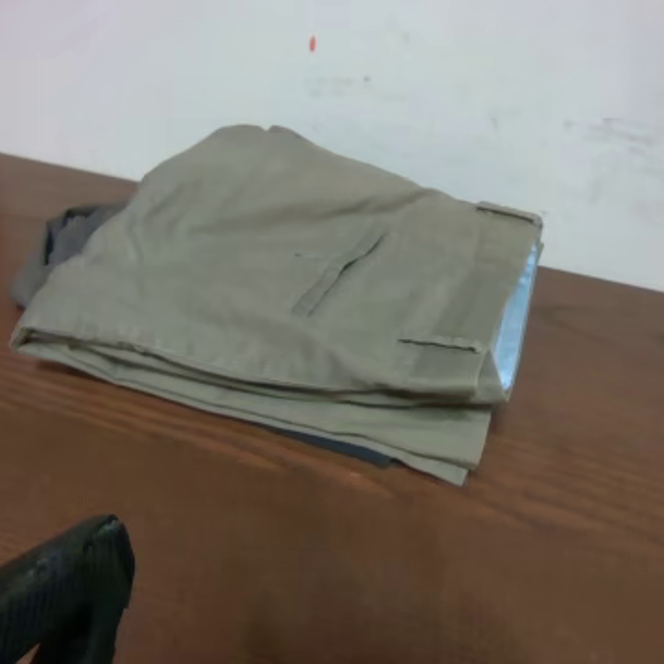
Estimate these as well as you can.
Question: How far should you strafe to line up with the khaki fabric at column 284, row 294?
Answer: Something like 78 millimeters left.

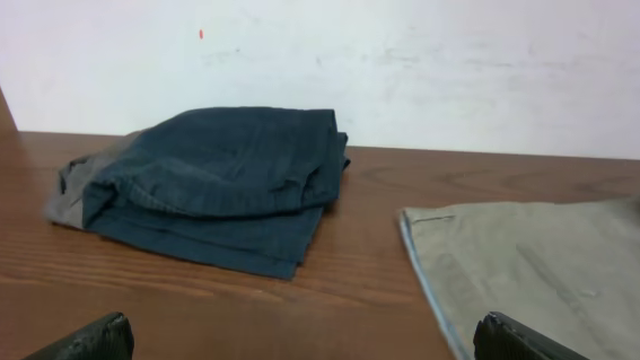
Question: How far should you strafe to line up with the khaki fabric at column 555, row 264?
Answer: Something like 252 millimeters right.

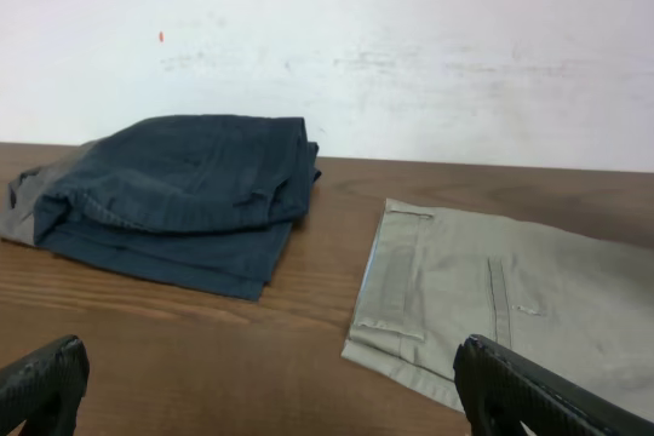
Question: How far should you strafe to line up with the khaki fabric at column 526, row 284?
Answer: Something like 237 millimeters right.

